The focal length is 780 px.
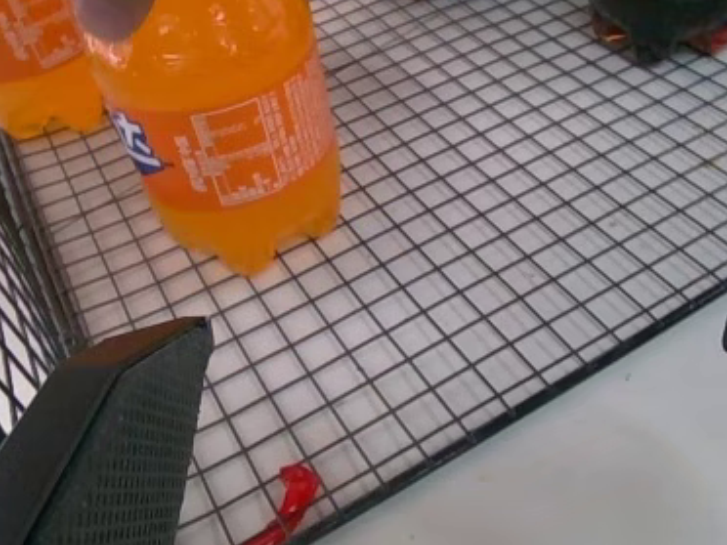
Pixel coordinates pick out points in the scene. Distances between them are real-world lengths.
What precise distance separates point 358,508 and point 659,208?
13.6cm

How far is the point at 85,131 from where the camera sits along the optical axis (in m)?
0.32

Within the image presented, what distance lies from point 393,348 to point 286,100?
0.250 ft

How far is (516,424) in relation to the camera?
19.6cm

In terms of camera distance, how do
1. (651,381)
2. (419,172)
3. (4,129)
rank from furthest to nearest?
(4,129), (419,172), (651,381)

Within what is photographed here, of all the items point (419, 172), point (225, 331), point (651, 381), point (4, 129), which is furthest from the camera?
point (4, 129)

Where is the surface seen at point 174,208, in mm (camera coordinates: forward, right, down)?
(240, -58, -20)

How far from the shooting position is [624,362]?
0.20 metres

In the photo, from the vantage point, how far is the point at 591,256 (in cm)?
23.1

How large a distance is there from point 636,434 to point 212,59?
14.4cm

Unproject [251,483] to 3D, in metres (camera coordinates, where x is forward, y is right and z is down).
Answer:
(0.196, -0.028, 0.053)

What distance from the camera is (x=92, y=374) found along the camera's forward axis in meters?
0.08

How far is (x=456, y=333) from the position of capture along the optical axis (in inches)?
8.63

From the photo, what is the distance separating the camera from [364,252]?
250mm

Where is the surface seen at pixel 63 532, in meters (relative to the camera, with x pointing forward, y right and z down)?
(0.064, -0.025, 0.021)

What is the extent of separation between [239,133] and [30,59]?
0.12 meters

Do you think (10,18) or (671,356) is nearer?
(671,356)

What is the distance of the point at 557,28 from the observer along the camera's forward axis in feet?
1.07

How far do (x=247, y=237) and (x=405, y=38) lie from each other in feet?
0.47

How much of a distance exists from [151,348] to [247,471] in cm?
11.9

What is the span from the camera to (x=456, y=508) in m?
0.18

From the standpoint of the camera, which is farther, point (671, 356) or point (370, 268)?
point (370, 268)

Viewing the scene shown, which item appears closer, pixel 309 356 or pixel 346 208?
pixel 309 356
